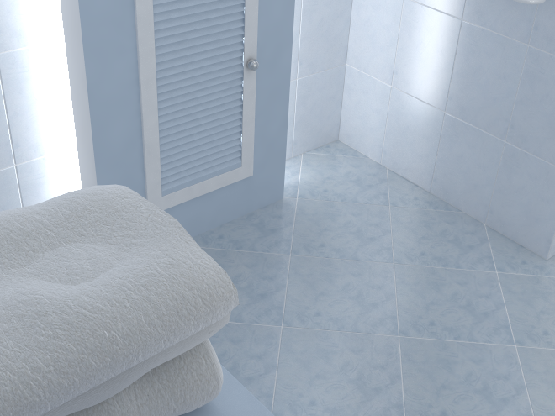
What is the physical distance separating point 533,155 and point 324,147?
912mm

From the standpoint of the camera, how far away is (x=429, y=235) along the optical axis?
2.51m

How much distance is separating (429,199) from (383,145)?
0.96 feet

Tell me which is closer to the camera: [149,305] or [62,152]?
[149,305]

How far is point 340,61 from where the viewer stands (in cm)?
283

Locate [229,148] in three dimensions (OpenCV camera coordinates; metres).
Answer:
(-0.15, -0.19, 2.37)

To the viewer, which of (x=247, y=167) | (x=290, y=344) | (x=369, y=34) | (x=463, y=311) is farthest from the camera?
(x=369, y=34)

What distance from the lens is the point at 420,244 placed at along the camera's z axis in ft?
8.11

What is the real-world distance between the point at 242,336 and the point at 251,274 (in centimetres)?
27

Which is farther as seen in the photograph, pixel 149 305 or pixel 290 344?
pixel 290 344

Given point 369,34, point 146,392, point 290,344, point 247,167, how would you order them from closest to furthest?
1. point 146,392
2. point 290,344
3. point 247,167
4. point 369,34

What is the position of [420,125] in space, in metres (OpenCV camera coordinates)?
(0.52, -0.30, 2.67)

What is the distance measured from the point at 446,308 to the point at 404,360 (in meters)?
0.27

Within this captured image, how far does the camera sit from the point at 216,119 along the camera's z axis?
228cm

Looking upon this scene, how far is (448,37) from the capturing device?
7.98 feet

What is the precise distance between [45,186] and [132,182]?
27 centimetres

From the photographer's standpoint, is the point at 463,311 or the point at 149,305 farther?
the point at 463,311

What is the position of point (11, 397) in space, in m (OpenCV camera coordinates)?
(-0.18, 0.13, 0.52)

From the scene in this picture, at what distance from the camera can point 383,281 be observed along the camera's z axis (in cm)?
230

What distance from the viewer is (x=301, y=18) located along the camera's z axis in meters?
2.59

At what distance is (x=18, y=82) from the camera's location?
6.65 ft

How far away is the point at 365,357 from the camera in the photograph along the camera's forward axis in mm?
2032

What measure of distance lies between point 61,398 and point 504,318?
1846 millimetres
